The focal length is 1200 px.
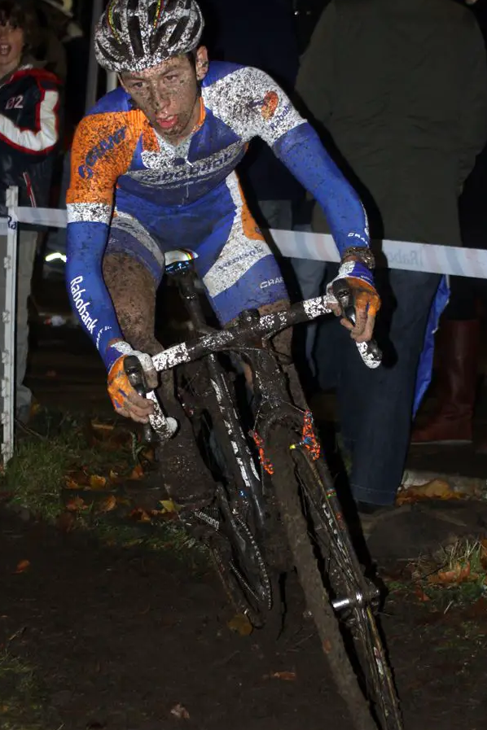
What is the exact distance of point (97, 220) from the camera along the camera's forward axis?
14.4 ft

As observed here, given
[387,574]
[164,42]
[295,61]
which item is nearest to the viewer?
[164,42]

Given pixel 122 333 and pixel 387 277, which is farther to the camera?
pixel 387 277

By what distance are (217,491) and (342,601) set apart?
0.87 metres

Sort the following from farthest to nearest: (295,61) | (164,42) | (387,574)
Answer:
(295,61)
(387,574)
(164,42)

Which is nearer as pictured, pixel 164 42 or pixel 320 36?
pixel 164 42

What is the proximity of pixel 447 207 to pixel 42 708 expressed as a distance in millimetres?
3287

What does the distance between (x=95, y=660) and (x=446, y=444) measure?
3.63 meters

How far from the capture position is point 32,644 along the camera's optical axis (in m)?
4.87

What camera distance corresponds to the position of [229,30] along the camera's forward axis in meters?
6.89

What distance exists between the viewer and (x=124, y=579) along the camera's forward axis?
5.64m

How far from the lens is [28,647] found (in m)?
4.84

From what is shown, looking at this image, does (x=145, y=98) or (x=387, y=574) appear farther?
(x=387, y=574)

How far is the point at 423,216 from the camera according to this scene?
20.1 ft

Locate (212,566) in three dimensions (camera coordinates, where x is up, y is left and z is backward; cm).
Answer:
(-97, 15, -574)

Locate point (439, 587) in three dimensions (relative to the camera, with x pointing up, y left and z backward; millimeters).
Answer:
(-1017, -893, -5468)

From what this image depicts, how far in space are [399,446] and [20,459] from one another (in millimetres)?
2212

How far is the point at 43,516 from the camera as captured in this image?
21.3ft

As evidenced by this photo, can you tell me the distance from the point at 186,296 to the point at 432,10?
2.25 metres

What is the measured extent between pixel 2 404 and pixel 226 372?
3.46 meters

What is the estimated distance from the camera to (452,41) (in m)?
6.02

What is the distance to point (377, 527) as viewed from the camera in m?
6.12

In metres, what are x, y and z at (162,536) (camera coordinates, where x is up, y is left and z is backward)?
(-0.88, 0.42, -6.18)
